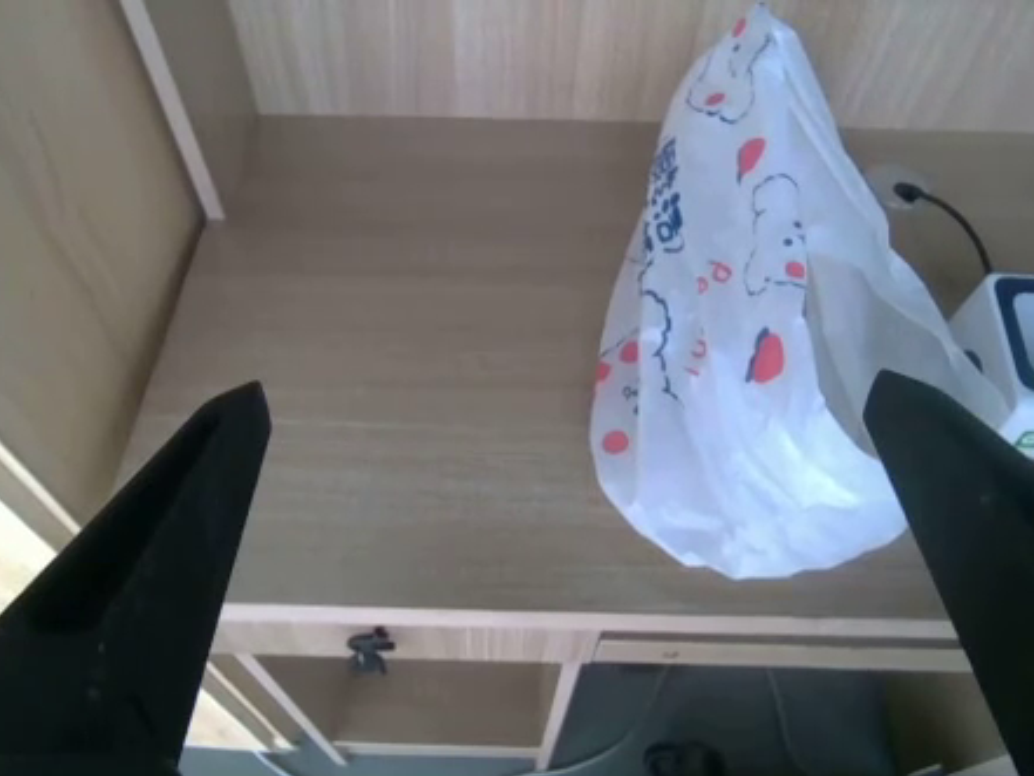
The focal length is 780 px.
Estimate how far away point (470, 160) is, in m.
0.69
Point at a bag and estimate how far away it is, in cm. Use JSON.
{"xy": [770, 305], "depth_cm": 40.8}
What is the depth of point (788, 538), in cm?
41.9
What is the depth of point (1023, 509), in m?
0.09
